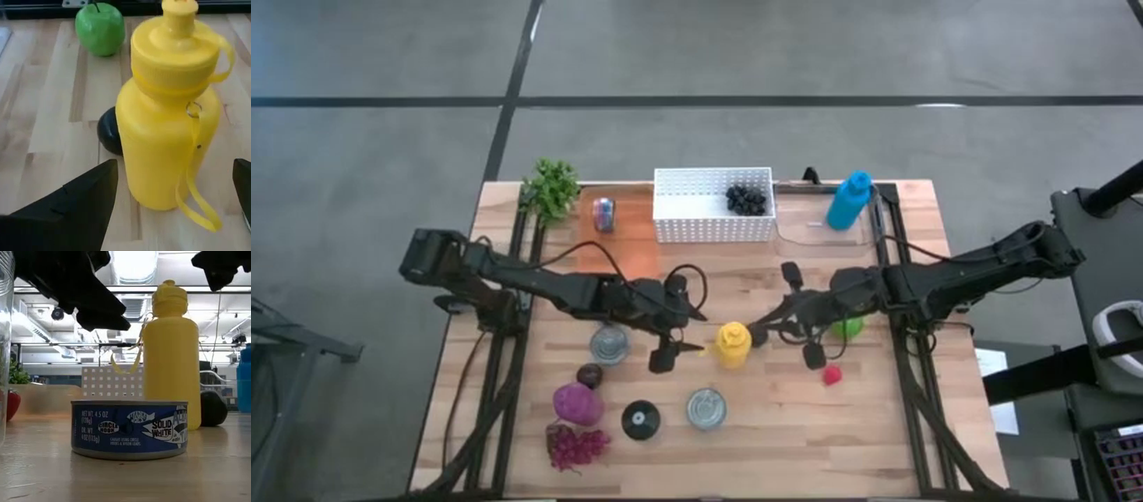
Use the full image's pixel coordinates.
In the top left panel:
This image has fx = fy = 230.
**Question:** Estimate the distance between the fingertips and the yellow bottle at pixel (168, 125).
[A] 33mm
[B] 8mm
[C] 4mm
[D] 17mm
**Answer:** [A] 33mm

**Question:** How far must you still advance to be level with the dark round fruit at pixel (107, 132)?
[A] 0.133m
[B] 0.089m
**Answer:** [A] 0.133m

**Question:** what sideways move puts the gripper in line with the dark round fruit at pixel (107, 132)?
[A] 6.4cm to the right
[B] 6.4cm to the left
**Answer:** [B] 6.4cm to the left

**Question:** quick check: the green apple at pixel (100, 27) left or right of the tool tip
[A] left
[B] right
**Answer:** [A] left

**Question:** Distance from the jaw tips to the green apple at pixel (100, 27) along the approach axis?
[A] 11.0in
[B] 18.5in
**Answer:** [A] 11.0in

